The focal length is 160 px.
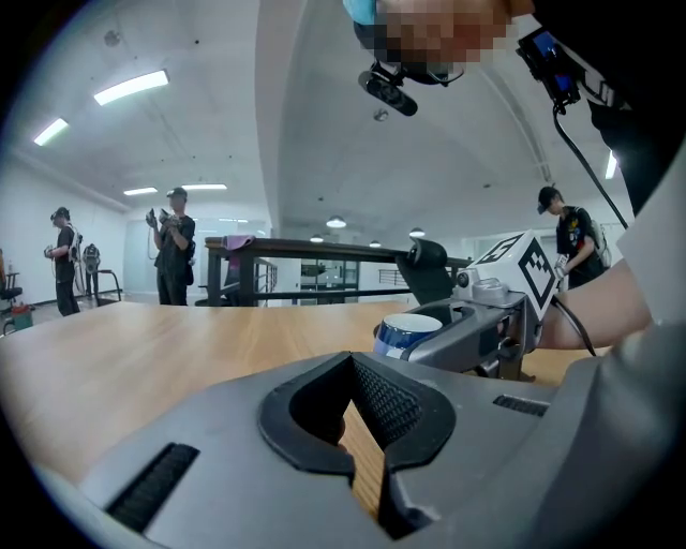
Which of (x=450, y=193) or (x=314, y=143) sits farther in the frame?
(x=450, y=193)

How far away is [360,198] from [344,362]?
16.352 feet

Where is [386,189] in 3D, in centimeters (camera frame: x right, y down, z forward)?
(108.3, -227.3, 401.6)

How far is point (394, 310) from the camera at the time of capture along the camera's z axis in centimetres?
57.5

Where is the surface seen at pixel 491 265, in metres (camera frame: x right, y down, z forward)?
(0.151, -0.008, 0.135)

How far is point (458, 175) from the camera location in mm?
3067

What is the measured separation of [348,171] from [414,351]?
4.098 m

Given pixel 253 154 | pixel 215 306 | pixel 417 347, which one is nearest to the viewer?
pixel 417 347

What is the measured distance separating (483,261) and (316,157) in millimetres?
3765

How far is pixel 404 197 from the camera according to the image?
431.8cm

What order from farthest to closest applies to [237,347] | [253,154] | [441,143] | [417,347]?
[253,154] > [441,143] > [237,347] > [417,347]

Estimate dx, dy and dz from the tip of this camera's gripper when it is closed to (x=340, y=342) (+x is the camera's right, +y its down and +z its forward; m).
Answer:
(-0.020, 0.085, 0.197)

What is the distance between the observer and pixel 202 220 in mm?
3786

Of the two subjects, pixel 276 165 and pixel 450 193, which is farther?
pixel 450 193

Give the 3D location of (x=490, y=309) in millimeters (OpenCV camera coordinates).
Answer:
(126, 32, 112)

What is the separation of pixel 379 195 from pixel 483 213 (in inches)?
138.78

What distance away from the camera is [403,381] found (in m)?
0.066

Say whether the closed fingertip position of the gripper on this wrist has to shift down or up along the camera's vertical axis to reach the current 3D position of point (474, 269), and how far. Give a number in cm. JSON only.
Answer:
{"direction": "up", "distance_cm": 5.7}

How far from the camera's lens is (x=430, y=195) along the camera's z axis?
13.278 ft

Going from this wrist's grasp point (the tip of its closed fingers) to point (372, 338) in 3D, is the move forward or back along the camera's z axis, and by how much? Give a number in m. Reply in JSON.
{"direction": "forward", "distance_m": 0.221}

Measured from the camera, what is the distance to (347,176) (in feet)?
11.723

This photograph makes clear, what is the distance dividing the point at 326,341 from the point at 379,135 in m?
3.422

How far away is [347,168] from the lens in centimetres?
331.1

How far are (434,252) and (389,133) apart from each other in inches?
111.84

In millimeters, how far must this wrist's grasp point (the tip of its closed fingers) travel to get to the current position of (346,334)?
256

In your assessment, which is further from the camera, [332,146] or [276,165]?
[332,146]

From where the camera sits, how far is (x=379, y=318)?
47.1 cm
